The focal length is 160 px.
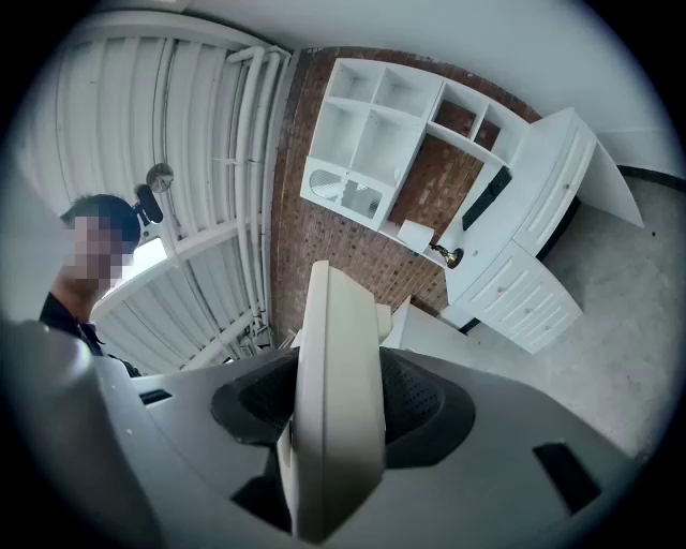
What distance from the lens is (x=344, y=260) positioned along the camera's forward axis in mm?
1730

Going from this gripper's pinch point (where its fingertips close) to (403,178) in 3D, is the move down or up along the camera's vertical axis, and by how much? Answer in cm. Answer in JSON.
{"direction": "up", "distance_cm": 62.6}

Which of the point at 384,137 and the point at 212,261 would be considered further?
the point at 212,261

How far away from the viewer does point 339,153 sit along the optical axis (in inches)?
43.97

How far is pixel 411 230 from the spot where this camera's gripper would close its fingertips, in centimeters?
90.4

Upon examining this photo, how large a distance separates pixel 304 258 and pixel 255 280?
949mm

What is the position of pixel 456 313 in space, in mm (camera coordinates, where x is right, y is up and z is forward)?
(1128, -417, 1399)

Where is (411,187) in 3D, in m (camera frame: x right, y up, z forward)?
(0.519, 0.637, 1.097)

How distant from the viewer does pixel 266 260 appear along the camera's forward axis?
219.5 centimetres

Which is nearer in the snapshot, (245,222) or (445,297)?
(445,297)

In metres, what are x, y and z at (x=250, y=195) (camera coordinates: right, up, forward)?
(-0.924, 0.765, 1.431)

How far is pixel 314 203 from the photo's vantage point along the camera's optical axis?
1.532 meters

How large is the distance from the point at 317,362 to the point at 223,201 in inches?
83.51

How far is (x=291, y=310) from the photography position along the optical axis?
2826mm

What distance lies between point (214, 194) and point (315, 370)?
2.069 meters

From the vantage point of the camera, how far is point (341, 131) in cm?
102.2

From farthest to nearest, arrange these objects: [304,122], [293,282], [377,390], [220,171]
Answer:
1. [293,282]
2. [220,171]
3. [304,122]
4. [377,390]

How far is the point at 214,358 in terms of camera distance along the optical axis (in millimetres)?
2569

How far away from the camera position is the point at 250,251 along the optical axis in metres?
1.943

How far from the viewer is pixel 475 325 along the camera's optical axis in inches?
53.51

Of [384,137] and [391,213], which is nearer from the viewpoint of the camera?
[384,137]

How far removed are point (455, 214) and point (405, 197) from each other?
1.308 ft

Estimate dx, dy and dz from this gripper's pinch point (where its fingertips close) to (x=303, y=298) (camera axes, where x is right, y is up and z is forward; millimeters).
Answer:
(-578, -361, 2334)

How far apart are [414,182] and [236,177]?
148.0 centimetres

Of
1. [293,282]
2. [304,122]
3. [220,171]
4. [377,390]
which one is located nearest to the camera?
[377,390]

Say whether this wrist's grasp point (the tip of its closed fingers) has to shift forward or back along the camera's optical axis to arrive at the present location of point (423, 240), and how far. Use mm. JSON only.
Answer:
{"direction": "forward", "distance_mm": 742}

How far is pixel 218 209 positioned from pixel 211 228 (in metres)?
0.231
